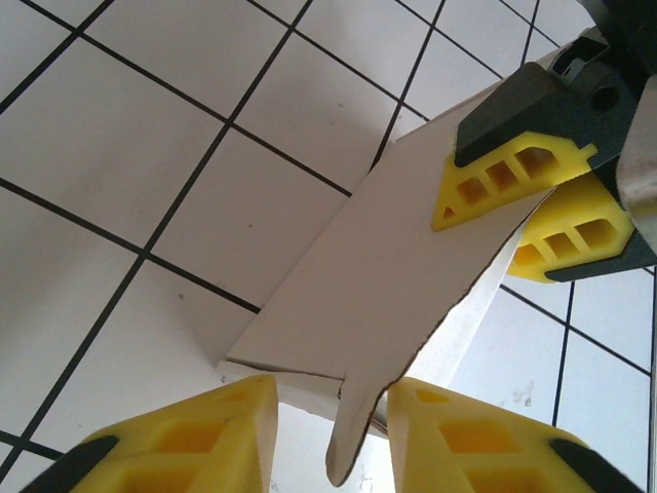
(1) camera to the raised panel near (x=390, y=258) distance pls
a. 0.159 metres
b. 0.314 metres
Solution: a
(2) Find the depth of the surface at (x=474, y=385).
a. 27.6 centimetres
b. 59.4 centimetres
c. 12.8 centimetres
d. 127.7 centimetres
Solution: a
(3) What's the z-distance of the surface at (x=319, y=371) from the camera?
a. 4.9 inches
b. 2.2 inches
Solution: a
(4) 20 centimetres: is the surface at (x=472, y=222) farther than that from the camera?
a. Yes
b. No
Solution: b
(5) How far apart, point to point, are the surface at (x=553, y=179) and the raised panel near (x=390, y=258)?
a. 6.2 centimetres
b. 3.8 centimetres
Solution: a
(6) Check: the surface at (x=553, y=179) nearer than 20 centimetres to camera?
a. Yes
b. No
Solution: a
